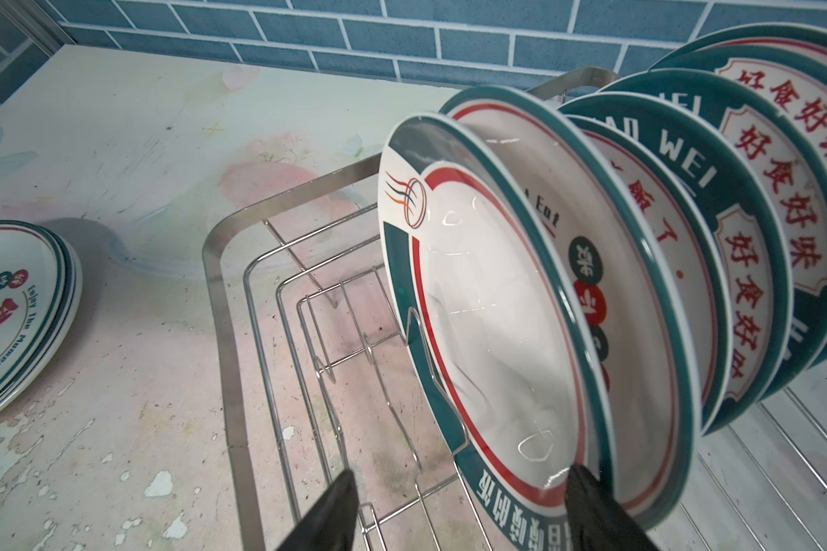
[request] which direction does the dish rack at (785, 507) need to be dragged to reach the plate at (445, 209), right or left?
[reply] left
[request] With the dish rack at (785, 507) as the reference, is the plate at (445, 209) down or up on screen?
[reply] up
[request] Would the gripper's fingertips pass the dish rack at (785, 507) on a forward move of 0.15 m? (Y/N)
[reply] Y
